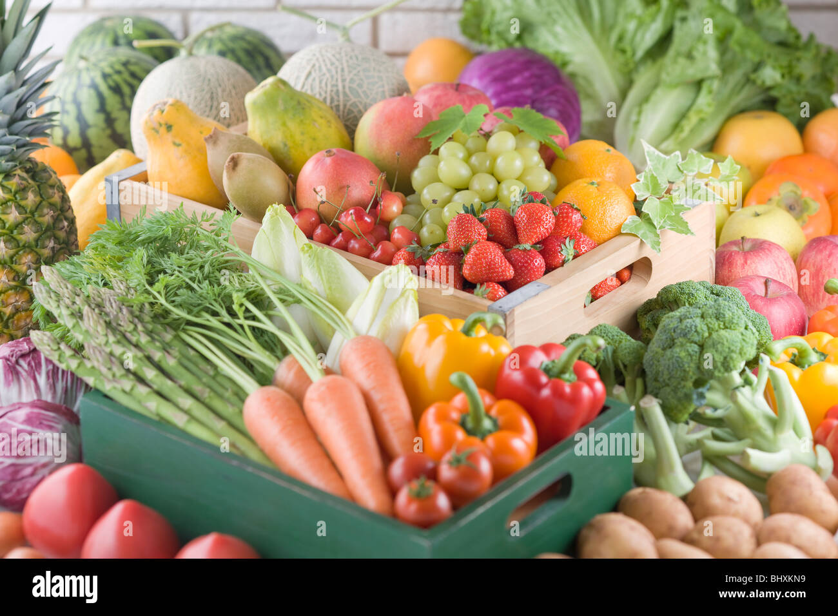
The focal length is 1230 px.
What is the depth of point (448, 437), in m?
0.826
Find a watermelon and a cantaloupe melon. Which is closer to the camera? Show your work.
Watermelon: pixel (97, 104), depth ≈ 144.3 cm
Cantaloupe melon: pixel (345, 77), depth ≈ 129.1 cm
Depths: 129.1 < 144.3
Closer: cantaloupe melon
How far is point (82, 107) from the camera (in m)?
1.443
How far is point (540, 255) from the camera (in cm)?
102.0
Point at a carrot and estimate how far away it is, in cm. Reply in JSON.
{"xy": [349, 440], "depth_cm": 84.8}
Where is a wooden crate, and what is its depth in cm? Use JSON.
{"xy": [528, 301], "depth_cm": 97.2}
